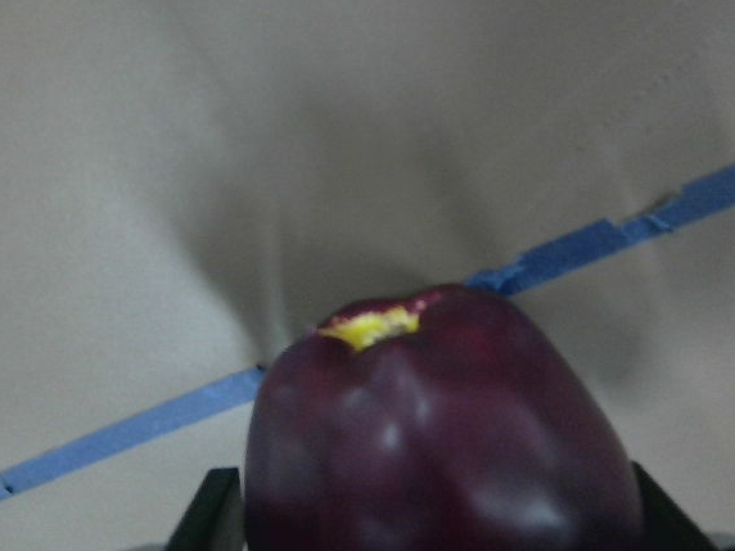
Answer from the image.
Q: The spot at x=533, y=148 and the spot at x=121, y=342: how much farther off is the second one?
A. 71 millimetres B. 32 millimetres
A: B
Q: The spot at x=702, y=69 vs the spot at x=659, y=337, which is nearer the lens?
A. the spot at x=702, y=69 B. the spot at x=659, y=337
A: A
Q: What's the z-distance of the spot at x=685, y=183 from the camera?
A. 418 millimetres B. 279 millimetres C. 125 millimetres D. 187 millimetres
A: C
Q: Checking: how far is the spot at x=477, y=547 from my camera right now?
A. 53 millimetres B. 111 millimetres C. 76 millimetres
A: B
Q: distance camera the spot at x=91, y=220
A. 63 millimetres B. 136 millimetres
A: B
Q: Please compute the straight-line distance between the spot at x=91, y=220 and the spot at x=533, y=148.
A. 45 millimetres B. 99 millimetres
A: B
